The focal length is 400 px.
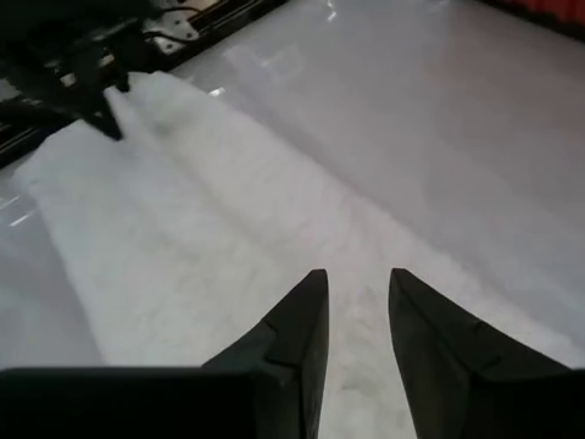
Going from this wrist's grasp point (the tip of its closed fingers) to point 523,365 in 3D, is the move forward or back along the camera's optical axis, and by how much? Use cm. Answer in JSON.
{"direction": "back", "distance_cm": 5.2}

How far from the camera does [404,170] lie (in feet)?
1.131

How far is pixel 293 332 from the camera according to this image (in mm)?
69

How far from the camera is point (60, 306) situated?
1.215 ft

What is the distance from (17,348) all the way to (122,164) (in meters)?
0.208

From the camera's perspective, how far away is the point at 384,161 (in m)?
0.357

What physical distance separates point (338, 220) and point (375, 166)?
6.7 cm

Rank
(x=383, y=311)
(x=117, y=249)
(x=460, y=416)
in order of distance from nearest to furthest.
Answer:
1. (x=460, y=416)
2. (x=383, y=311)
3. (x=117, y=249)

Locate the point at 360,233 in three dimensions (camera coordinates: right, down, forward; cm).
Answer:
(5.5, 1.1, 31.6)

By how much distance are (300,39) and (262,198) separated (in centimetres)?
27.4

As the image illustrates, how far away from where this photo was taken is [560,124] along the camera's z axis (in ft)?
1.055

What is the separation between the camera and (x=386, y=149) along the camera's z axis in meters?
0.366

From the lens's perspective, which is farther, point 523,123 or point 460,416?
point 523,123

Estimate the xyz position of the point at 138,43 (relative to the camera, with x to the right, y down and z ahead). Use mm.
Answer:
(-201, -231, 530)

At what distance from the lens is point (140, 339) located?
31.5cm

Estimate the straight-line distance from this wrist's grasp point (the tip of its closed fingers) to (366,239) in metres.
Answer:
0.206

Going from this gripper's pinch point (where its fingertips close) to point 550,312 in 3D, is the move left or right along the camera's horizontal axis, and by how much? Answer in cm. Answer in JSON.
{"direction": "right", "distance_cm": 14.7}

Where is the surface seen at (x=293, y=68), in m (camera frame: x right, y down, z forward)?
(0.002, -0.187, 0.492)

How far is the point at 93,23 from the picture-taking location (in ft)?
1.144

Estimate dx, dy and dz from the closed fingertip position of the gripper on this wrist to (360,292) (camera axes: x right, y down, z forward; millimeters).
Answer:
(32, 34, 176)

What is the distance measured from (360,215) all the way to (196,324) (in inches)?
6.13

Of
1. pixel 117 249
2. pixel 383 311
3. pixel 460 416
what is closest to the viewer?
pixel 460 416

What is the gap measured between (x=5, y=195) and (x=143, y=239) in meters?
0.256

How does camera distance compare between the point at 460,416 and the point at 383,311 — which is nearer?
the point at 460,416

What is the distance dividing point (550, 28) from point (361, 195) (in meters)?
0.281

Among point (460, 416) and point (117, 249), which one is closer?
point (460, 416)

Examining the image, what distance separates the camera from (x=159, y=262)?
1.171ft
